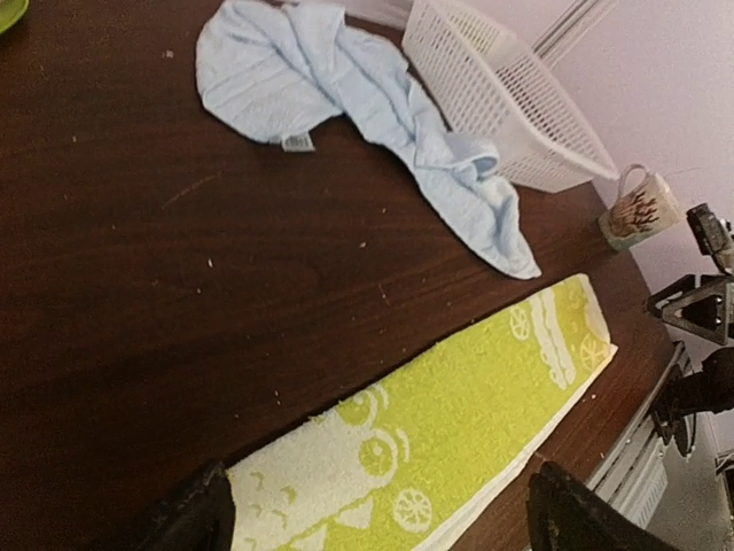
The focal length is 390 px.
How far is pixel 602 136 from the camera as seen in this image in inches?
27.79

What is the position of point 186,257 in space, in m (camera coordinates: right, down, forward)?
(-0.122, -0.019, 0.228)

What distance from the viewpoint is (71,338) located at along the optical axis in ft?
0.559

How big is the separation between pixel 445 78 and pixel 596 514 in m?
0.486

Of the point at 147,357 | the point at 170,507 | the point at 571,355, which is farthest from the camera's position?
the point at 571,355

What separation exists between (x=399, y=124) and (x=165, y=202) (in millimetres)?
258

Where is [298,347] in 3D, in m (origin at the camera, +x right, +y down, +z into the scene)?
(-0.050, 0.039, 0.242)

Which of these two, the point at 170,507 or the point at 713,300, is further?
the point at 713,300

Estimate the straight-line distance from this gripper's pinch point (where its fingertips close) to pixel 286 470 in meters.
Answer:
0.127

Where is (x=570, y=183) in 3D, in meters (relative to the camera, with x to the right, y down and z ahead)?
(0.275, -0.147, 0.489)

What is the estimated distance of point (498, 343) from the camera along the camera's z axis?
32.5 cm

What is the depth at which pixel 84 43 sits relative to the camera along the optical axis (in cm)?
24.7

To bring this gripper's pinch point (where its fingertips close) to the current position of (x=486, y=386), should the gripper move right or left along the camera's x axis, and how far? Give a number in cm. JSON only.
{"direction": "right", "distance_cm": 8.8}

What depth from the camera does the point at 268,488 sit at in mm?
188

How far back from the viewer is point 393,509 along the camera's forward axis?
216mm

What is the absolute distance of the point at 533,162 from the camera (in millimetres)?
397

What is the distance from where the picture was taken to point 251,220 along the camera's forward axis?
0.264 m

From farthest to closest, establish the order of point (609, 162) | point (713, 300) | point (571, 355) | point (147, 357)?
point (609, 162), point (571, 355), point (713, 300), point (147, 357)

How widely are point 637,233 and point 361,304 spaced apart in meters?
0.530

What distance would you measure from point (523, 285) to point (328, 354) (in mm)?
243

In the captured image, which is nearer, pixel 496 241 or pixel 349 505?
pixel 349 505

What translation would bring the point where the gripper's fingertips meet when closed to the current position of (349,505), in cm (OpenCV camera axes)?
(-1.7, 7.7, 11.2)

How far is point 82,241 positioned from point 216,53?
232 mm

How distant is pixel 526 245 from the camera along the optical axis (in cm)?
42.7

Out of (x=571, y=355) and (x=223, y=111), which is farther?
(x=571, y=355)

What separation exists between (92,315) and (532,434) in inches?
13.35

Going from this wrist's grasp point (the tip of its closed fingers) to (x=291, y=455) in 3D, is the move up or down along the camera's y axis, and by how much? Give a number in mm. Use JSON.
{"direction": "down", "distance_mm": 42}
